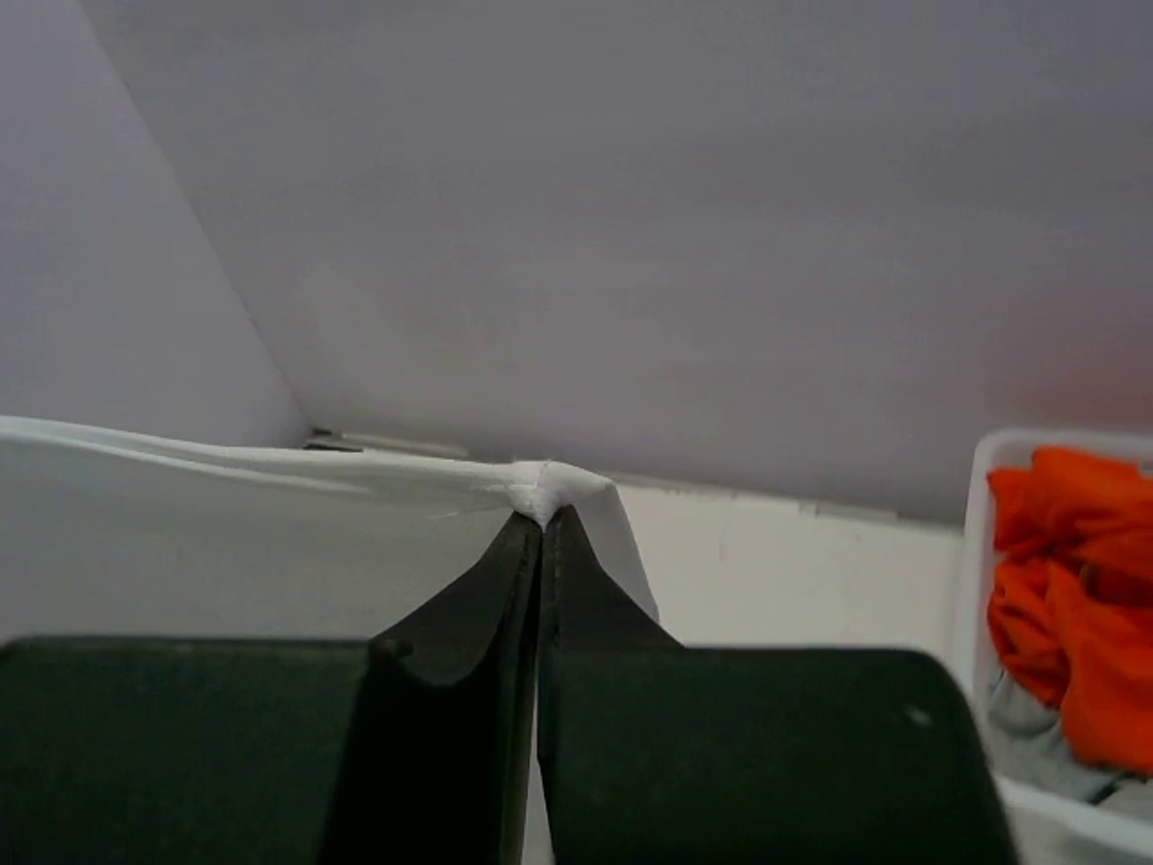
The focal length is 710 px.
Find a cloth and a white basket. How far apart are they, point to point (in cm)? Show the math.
Cloth: pixel (1071, 602), depth ≈ 47.2 cm
White basket: pixel (1002, 449), depth ≈ 60.3 cm
Gap across the image ≈ 10.7 cm
Depth gap = 60.3 − 47.2 = 13.1 cm
Total distance = √(gap across the image² + depth gap²) = √(10.7² + 13.1²) = 16.9 cm
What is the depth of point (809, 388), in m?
0.68
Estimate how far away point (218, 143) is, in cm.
81.1
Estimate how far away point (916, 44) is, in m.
0.48
